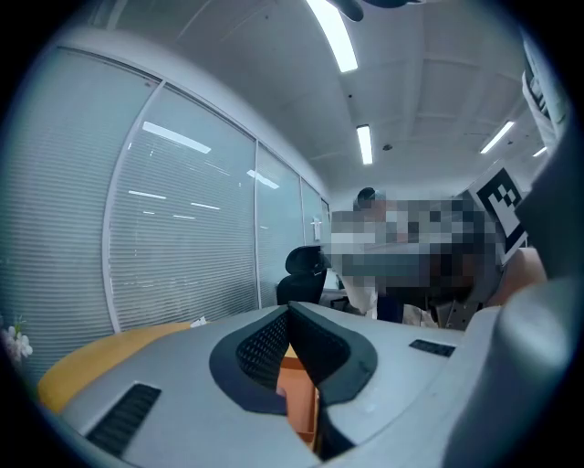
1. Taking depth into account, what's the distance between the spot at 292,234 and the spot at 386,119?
3.43 metres.
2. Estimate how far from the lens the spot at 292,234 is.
2.12 metres.
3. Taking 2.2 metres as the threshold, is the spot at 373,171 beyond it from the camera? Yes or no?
Yes.
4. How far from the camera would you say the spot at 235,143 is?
1.25 metres.
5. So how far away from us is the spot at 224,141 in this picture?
1.12 metres.
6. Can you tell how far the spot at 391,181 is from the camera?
3.94 metres.
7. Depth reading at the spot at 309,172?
3.26 metres.
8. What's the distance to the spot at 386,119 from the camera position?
2.26 metres.
